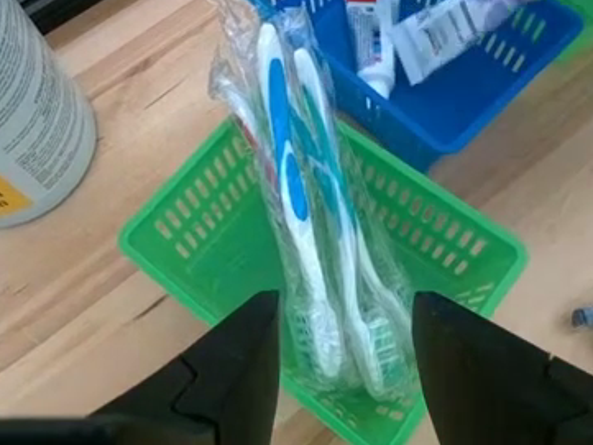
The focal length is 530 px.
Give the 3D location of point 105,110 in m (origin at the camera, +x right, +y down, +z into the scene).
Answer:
(-0.119, -0.070, 0.333)

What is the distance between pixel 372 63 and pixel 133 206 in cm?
16.2

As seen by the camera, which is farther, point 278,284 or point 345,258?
point 278,284

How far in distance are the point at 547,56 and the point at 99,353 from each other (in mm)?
276

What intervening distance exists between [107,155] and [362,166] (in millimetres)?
159

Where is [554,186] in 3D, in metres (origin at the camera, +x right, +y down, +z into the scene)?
(0.148, -0.021, 0.302)

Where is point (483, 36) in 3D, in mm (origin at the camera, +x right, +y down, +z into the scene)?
(113, -112, 320)

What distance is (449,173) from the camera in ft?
1.010

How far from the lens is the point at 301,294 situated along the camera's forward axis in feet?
0.777

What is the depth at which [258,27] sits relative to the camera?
0.773 feet

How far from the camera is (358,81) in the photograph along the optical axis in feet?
0.867

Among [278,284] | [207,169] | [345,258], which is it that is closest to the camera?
[345,258]

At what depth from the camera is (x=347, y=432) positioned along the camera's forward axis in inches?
8.14

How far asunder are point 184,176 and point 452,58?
0.187 metres

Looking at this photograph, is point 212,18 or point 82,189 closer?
point 82,189

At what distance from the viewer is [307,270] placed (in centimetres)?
23.5

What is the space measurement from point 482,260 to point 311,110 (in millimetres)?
108

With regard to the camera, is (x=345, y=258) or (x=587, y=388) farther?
(x=345, y=258)

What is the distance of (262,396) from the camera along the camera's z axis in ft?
0.279

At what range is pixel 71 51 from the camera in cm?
35.1

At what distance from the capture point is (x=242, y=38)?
0.243m

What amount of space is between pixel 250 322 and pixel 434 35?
26.0 centimetres

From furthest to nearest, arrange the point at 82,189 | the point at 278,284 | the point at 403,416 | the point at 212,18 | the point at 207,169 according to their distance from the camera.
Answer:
1. the point at 212,18
2. the point at 82,189
3. the point at 278,284
4. the point at 207,169
5. the point at 403,416
